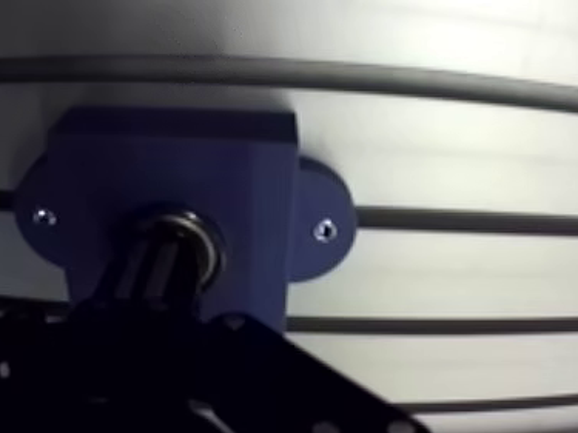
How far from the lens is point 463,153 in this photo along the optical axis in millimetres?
195

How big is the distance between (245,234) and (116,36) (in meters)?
0.07

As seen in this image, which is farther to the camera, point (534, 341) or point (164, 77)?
point (534, 341)

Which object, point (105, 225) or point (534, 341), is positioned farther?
point (534, 341)

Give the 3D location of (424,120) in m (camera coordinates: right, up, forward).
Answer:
(0.045, 0.031, 0.189)

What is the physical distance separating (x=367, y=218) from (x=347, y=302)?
0.04 metres

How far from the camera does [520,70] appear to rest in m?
0.18

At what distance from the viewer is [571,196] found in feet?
0.67

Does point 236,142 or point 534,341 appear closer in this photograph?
point 236,142

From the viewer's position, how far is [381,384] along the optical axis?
9.84 inches

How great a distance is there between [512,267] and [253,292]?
0.10 m

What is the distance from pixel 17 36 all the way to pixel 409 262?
0.16m

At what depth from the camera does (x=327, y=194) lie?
192 millimetres

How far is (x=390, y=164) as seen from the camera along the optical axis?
197mm

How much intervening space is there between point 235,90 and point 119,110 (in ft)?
0.12

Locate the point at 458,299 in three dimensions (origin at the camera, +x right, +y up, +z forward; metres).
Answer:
(0.067, -0.033, 0.226)

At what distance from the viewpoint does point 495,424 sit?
269mm

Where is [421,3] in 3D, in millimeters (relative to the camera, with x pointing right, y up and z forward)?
(41, 65, 170)

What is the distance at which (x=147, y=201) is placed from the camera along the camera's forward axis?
172 mm

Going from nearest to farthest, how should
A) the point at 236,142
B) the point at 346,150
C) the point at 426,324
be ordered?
the point at 236,142 < the point at 346,150 < the point at 426,324

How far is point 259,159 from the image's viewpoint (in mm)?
168

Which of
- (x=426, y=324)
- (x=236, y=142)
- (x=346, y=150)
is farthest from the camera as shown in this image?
(x=426, y=324)

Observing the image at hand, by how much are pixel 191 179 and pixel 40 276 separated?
91 mm
